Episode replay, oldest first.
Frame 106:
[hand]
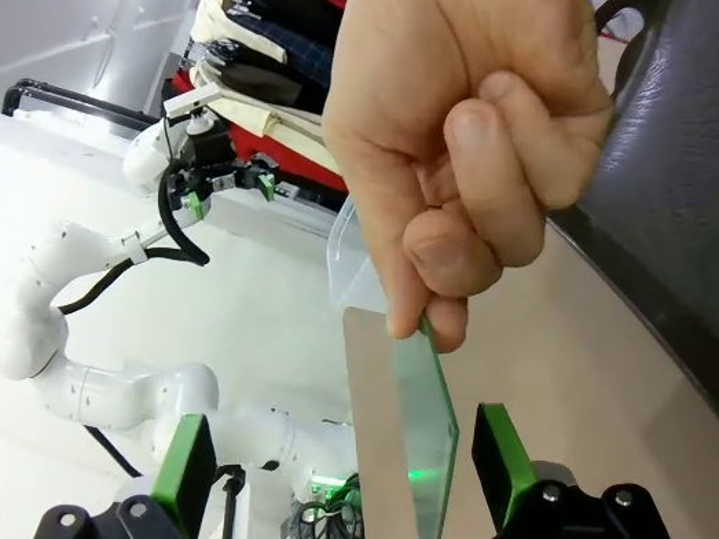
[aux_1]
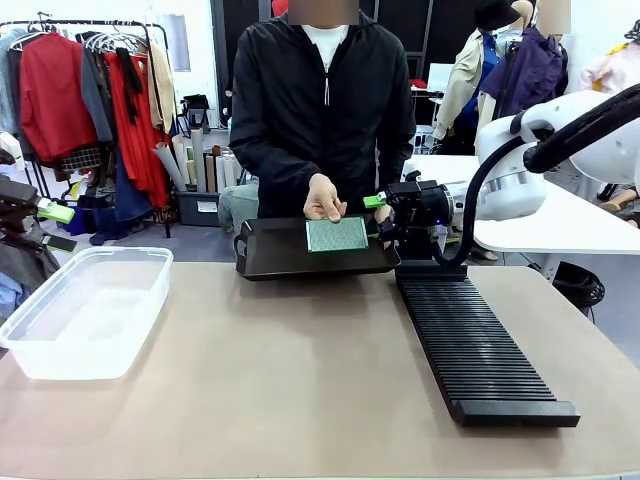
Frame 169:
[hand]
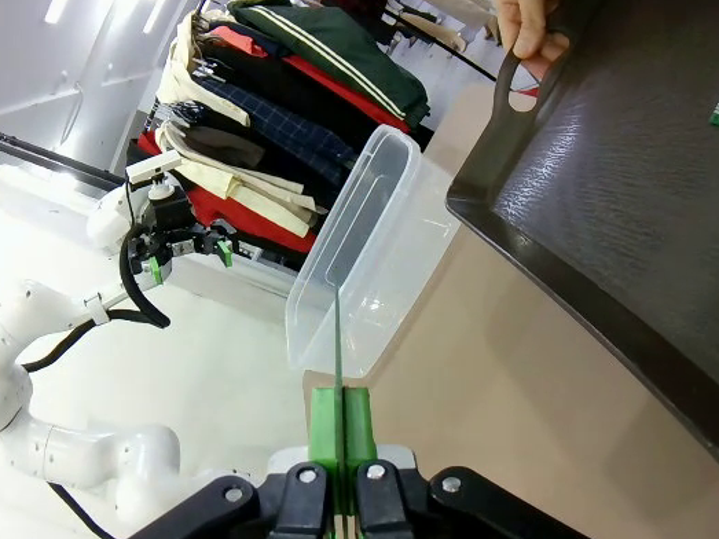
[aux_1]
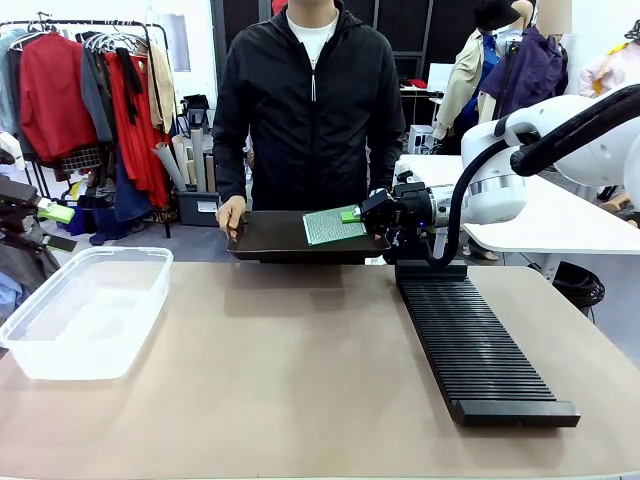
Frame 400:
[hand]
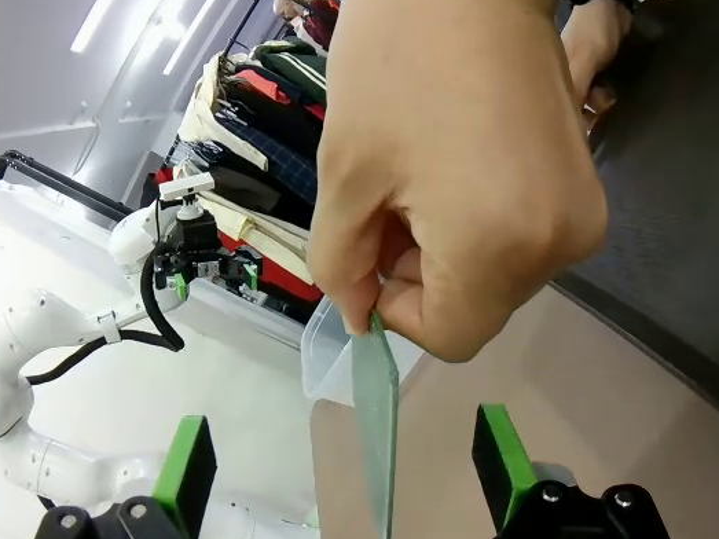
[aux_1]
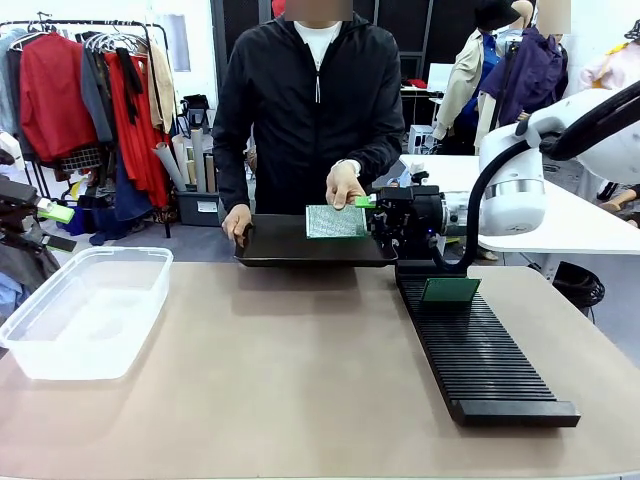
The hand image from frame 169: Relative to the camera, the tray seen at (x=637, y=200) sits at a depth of 25.1cm.
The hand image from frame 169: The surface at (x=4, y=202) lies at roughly 156.1cm from the camera.
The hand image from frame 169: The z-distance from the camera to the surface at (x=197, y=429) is 191.4cm.
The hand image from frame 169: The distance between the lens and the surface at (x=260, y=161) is 172.5cm.
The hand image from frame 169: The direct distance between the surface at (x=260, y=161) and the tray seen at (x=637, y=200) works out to 159.8cm.
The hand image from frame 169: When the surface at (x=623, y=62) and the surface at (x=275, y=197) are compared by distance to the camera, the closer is the surface at (x=623, y=62).
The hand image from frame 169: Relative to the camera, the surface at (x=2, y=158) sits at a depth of 179.7cm.
